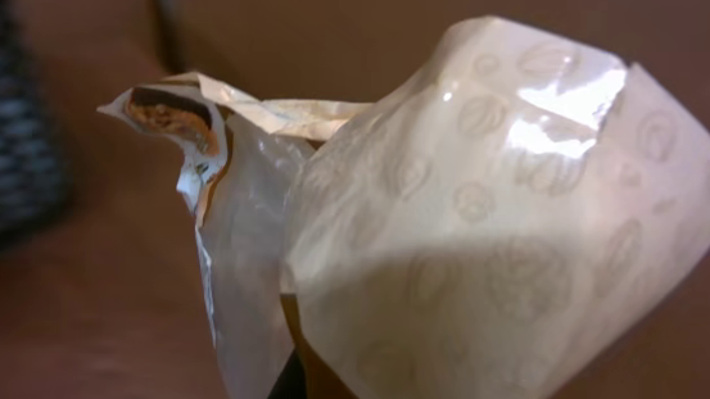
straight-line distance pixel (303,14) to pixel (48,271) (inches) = 14.6
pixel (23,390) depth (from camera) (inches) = 13.9
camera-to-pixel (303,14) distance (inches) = 16.5
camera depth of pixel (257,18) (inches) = 19.4
